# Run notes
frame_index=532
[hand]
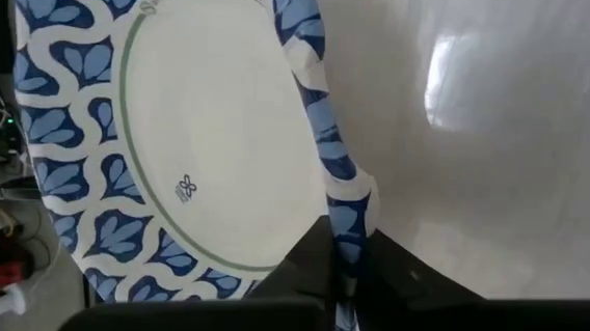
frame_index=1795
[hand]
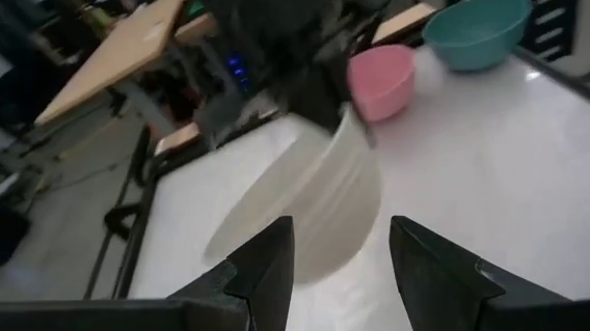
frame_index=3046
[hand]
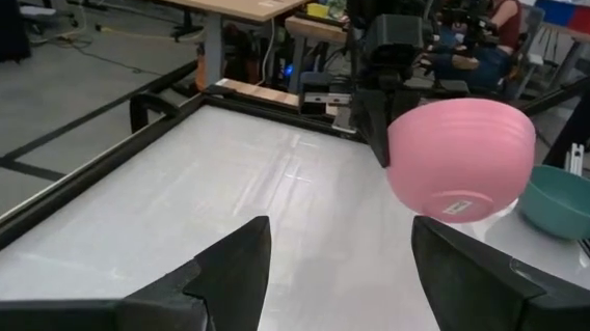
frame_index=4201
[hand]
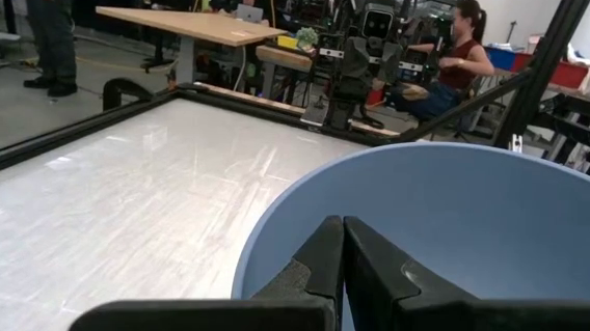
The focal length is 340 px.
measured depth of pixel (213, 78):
2.795 m
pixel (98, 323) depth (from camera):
0.036 m
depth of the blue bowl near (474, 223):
0.137 m
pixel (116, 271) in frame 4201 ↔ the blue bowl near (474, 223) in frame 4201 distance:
0.285 m
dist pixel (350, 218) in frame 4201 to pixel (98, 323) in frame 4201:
0.078 m
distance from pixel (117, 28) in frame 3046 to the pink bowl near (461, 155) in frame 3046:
4.864 m
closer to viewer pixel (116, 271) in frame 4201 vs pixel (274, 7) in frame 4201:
pixel (116, 271) in frame 4201
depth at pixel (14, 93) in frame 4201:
2.762 m
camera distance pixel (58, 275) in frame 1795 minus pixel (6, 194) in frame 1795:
-1.243 m
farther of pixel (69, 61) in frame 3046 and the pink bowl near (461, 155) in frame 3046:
pixel (69, 61) in frame 3046
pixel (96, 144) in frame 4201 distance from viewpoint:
0.494 m
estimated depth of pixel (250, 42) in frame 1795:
0.230 m
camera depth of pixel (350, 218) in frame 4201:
0.104 m
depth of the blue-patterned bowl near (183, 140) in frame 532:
0.167 m
